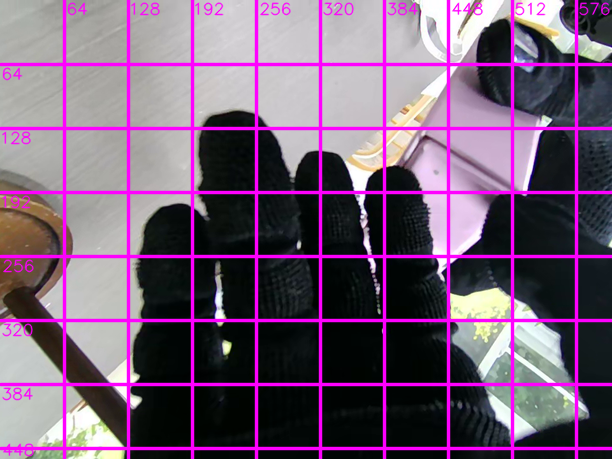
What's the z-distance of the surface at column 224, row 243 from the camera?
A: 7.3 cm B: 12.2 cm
A

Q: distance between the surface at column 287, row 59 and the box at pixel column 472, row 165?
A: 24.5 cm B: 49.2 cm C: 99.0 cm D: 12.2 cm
A

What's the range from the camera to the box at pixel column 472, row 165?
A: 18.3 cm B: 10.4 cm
B

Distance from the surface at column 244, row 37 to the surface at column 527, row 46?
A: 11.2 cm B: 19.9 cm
B

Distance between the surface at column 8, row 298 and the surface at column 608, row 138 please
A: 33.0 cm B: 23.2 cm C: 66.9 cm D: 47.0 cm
A

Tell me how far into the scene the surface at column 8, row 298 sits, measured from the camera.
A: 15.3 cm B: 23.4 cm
B

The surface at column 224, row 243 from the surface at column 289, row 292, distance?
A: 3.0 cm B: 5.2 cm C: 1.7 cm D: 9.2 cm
C

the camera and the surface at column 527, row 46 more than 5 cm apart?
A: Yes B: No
A

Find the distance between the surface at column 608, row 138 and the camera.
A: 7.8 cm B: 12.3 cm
B

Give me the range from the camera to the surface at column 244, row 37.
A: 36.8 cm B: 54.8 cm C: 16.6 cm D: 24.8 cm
D

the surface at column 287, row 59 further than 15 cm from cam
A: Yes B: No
A

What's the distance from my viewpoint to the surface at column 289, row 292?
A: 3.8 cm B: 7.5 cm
B

